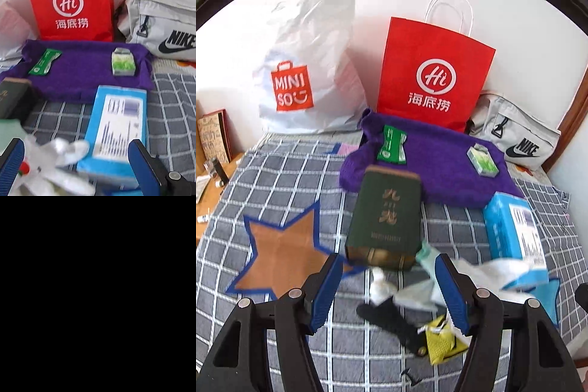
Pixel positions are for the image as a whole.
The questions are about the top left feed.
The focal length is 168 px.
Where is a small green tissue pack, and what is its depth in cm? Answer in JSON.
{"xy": [123, 62], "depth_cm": 39.2}
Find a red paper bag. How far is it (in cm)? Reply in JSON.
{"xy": [73, 1], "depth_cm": 39.6}
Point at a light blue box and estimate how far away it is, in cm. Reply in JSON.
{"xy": [117, 130], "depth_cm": 23.3}
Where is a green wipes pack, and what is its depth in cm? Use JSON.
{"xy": [44, 62], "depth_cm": 46.1}
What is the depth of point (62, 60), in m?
0.470
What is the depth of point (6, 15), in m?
0.416
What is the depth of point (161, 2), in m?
0.348
